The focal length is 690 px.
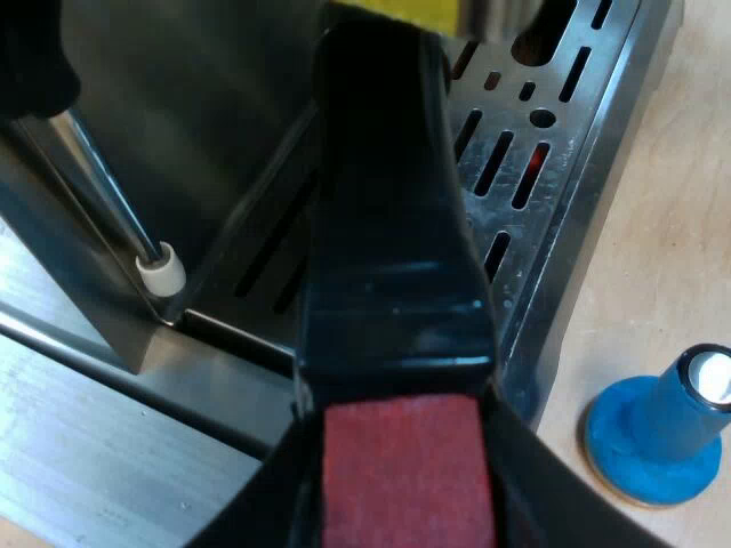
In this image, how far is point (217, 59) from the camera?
22.6cm

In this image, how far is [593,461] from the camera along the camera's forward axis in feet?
0.896

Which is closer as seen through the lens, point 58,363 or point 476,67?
point 58,363

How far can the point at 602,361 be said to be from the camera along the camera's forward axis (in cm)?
30.0

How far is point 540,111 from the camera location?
0.298 m

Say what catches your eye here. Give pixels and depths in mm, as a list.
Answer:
- handle [388,228]: 96 mm
- blue tamper [663,428]: 241 mm

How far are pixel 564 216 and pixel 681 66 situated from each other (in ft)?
0.599

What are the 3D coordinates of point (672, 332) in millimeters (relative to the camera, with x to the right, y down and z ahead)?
(131, 18, 307)

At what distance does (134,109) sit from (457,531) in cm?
16.2

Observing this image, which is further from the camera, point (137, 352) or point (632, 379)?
point (632, 379)

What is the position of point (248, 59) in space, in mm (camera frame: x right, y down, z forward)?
(-44, -81, 243)

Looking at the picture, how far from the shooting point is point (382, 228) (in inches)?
3.77

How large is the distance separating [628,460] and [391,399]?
0.206 meters

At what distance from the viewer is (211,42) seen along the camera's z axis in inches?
8.64

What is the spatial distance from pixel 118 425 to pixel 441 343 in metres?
0.183

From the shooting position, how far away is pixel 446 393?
3.38 inches

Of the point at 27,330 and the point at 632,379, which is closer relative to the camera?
the point at 27,330

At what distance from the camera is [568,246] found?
0.266m
